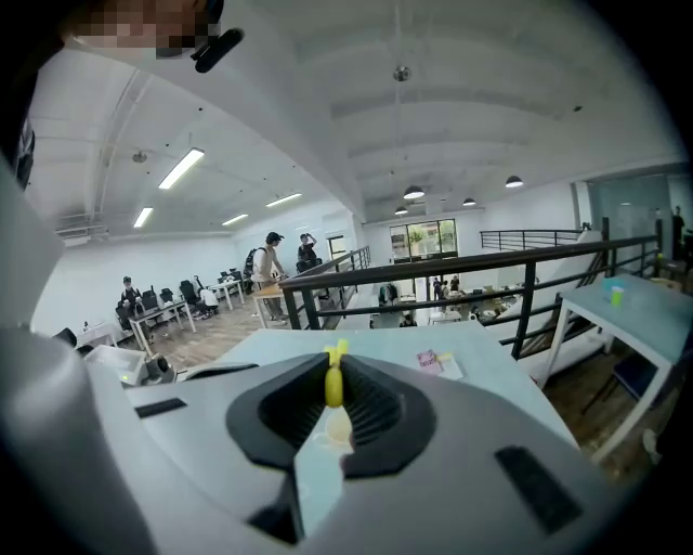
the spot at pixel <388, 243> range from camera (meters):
6.229
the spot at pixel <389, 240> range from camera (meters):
6.204
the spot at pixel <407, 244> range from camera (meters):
6.052
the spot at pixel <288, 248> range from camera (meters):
5.229
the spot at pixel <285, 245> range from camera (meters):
5.231
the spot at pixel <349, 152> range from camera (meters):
3.500
